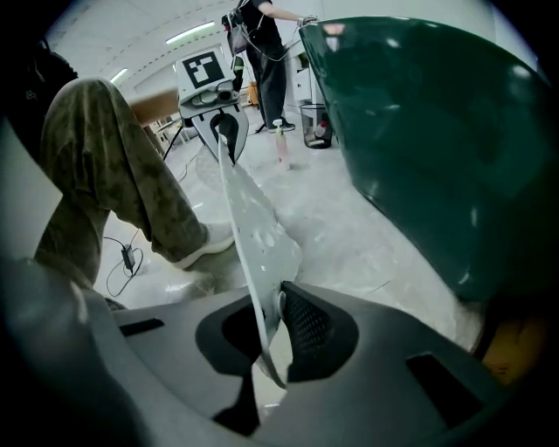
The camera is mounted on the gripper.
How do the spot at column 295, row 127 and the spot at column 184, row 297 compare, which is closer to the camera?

The spot at column 184, row 297

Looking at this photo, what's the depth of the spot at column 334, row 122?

Approx. 16.7 inches

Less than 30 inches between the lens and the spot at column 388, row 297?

Yes

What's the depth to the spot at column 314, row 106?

Approx. 29.2 inches

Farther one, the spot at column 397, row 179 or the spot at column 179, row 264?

The spot at column 179, row 264

